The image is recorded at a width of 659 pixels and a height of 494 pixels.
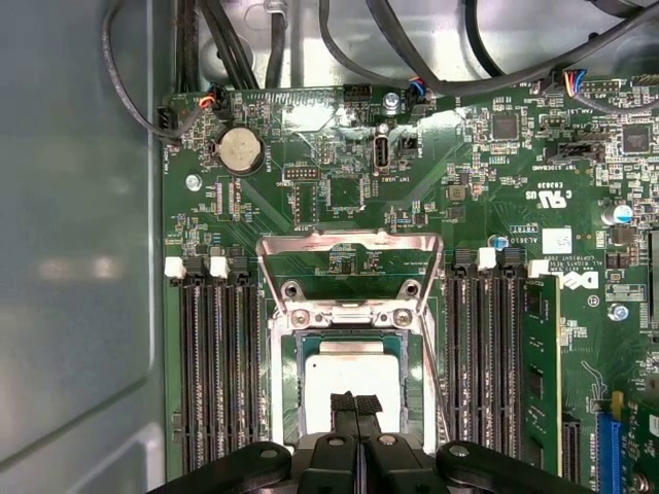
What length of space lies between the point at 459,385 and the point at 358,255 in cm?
7.5

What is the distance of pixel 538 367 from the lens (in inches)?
6.55

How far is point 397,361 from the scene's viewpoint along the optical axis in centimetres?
18.3

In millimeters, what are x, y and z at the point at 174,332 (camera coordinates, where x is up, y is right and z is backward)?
(-38, -74, -194)

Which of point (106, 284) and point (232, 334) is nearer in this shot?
point (106, 284)

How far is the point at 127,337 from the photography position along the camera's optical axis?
17.0cm

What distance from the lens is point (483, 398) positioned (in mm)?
184

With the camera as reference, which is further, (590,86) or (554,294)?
(590,86)

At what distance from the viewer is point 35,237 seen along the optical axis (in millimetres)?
122

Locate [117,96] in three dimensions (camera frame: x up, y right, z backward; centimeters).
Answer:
(6.4, -8.7, -16.6)

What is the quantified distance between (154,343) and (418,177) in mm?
145

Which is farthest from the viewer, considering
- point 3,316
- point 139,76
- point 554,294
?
point 139,76

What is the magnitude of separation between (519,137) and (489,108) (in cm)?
1.9

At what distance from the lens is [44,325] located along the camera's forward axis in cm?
12.5

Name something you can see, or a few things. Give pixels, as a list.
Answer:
- cpu cover (350, 244)

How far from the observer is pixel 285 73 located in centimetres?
20.9

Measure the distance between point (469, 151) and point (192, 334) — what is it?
0.155 m

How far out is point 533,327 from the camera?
0.170 metres
